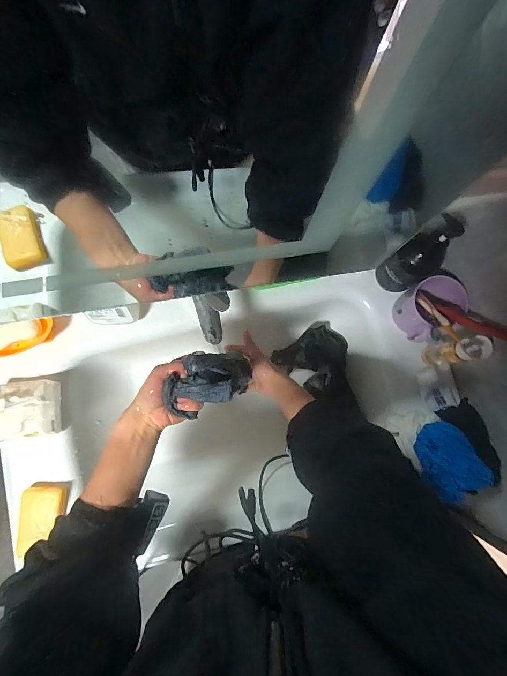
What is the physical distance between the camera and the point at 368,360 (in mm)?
629

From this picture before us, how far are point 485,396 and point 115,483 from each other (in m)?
0.56

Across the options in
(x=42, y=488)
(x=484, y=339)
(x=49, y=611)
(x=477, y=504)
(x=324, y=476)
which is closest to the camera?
(x=49, y=611)

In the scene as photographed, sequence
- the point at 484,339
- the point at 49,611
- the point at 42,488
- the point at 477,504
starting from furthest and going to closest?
the point at 477,504 → the point at 42,488 → the point at 484,339 → the point at 49,611

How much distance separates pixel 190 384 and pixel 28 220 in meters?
0.47

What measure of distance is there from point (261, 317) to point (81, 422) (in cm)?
38.3

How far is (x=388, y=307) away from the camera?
0.61m

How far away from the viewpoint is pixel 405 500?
0.37 meters

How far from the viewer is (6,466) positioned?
0.54m

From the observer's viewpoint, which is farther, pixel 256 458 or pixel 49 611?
pixel 256 458

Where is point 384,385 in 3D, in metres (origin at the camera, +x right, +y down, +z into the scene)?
(0.244, 0.089, 0.611)

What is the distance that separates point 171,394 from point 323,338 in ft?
1.17

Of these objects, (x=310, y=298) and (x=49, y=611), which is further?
(x=310, y=298)

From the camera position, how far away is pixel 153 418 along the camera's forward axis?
16.72 inches

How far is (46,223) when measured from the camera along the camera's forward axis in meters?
0.62

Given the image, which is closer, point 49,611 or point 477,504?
point 49,611

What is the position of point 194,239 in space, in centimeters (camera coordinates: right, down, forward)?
(-12.1, -20.1, 67.2)

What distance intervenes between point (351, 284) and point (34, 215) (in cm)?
60.4

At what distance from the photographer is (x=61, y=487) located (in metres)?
0.55

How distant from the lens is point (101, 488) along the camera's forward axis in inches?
15.02

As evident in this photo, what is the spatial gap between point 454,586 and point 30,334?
670mm

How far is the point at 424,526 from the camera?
354mm

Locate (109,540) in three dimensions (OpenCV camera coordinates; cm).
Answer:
(-15.7, 22.0, 35.7)
